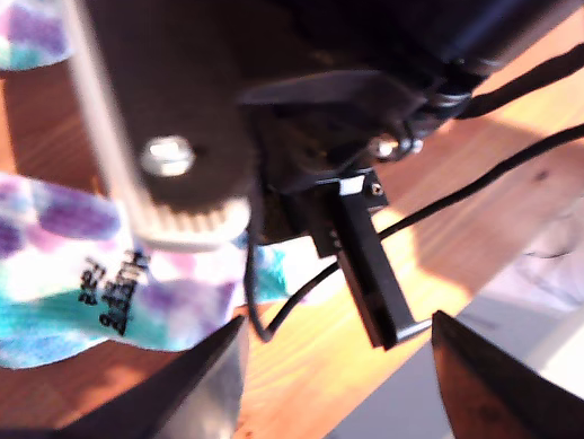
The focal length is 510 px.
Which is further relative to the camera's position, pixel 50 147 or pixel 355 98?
pixel 50 147

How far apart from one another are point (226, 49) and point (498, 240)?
10.69 inches

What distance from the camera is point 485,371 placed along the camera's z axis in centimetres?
9.4

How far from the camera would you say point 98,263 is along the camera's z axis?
8.87 inches

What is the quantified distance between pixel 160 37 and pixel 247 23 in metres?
0.020

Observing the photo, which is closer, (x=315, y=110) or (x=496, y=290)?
(x=315, y=110)

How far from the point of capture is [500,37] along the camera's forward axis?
11.6 centimetres

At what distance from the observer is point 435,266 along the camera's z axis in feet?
1.049

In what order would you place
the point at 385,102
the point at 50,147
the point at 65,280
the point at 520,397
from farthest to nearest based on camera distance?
1. the point at 50,147
2. the point at 65,280
3. the point at 385,102
4. the point at 520,397

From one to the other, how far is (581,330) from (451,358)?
301mm

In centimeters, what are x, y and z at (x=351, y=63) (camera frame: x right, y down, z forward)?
(1.4, -3.8, 12.4)

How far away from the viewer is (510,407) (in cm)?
8.3

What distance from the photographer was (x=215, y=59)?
0.111m

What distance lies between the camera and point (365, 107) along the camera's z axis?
5.35 inches

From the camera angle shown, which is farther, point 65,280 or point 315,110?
point 65,280

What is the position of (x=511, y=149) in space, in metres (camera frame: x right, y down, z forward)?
(0.143, -0.046, 0.325)

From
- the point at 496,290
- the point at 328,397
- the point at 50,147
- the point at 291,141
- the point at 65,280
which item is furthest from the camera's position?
the point at 496,290

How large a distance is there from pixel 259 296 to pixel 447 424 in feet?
0.592

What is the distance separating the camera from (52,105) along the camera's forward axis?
0.820 ft

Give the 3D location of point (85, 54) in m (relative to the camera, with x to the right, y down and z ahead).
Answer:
(-0.041, -0.033, 0.105)

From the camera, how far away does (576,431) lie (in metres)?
0.071

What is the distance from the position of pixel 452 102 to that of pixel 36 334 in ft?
0.678

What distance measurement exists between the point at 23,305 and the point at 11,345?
0.079ft
